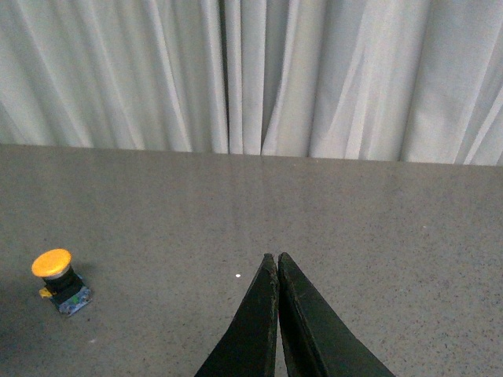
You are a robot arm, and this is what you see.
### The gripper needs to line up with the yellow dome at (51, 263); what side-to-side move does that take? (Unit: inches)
left: 9

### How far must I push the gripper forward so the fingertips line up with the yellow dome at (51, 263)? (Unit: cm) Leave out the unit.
17

